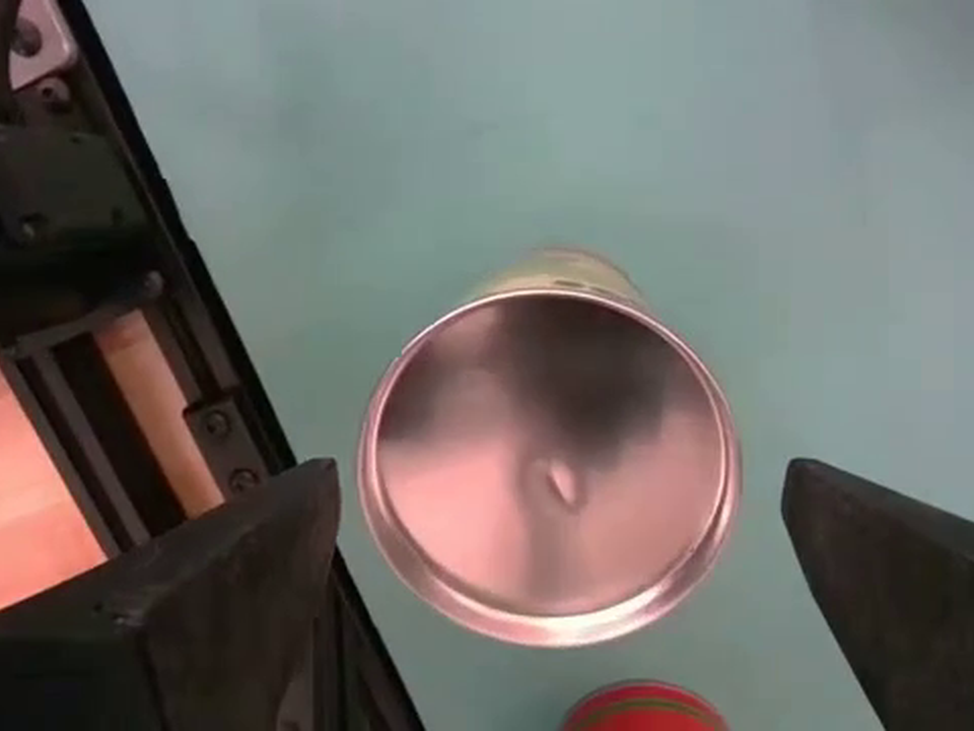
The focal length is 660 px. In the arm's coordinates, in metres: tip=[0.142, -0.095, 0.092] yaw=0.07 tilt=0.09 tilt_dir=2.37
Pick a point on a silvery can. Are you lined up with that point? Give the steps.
Silvery can: at (550, 468)
Where the gripper would land: (564, 463)
Gap right in the picture ≈ -0.002 m
Gap up in the picture ≈ -0.001 m
Picture right, in the arm's axes = (cos(yaw), sin(yaw)) = (cos(0.07), sin(0.07)) = (0.998, 0.070)
Picture up, in the arm's axes = (-sin(yaw), cos(yaw)) = (-0.070, 0.998)
Move = gap right × picture right + gap up × picture up = -0.002 × (0.998, 0.070) + (-0.001) × (-0.070, 0.998) = (-0.002, -0.001) m
New position = tip + move = (0.142, -0.095) + (-0.002, -0.001) = (0.140, -0.096) m
Distance to move = √((-0.002)² + (-0.001)²) = 0.002 m
Lined up (within 0.02 m)? 0.002 < 0.02, so yes
